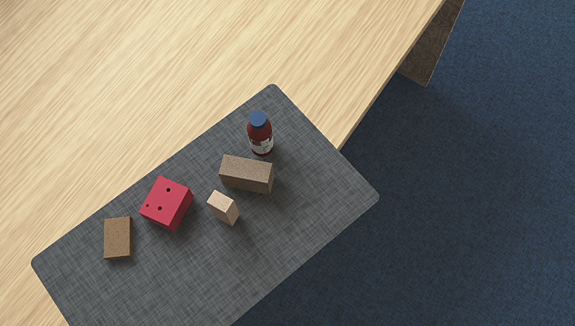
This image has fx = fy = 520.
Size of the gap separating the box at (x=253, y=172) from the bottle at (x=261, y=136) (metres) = 0.033
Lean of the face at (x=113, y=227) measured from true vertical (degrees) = 90
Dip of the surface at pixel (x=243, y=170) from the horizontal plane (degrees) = 0
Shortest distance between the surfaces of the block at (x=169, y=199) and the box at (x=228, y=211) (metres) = 0.053
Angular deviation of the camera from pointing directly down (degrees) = 21
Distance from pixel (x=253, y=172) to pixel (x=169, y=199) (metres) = 0.158
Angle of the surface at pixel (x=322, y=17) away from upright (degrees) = 90
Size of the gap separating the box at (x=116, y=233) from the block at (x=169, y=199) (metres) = 0.023
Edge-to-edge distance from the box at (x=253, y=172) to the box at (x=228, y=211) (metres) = 0.036
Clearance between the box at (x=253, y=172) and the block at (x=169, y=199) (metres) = 0.058
